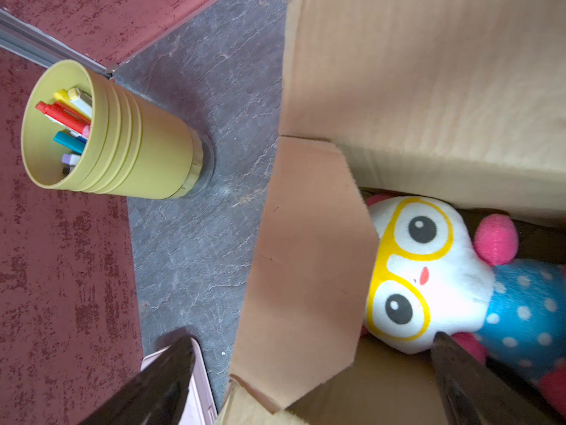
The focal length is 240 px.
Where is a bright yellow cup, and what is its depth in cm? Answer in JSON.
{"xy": [142, 156], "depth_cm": 25.2}
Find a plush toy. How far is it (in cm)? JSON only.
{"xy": [533, 313], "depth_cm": 16.0}
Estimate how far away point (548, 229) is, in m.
0.210
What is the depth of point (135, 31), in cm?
42.7
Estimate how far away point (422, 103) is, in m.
0.105
